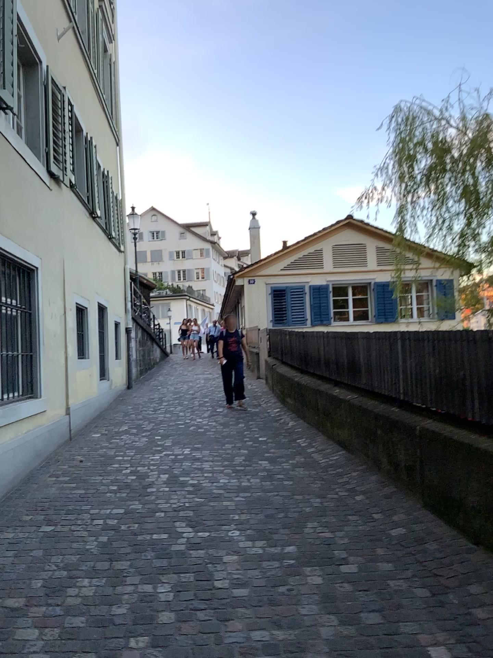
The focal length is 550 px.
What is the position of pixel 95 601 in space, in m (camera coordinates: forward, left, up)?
(2.79, 0.77, -1.42)

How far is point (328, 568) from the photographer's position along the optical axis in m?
3.15

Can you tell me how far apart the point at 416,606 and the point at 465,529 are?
858 millimetres

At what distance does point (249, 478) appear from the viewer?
497cm

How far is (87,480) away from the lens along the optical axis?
189 inches

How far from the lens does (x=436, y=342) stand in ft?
12.9

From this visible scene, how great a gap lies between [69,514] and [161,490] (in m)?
0.82

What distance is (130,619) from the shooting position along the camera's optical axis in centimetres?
263

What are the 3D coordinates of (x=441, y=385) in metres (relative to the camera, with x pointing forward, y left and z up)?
(3.87, -1.39, -0.45)

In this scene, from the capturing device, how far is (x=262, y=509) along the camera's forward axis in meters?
4.15

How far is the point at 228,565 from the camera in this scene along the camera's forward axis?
3182 mm

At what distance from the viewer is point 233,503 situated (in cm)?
427

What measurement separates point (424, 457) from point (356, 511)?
0.64 m

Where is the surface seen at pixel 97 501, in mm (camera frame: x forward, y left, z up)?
(4270, 1155, -1400)

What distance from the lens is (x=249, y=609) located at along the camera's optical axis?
2707mm
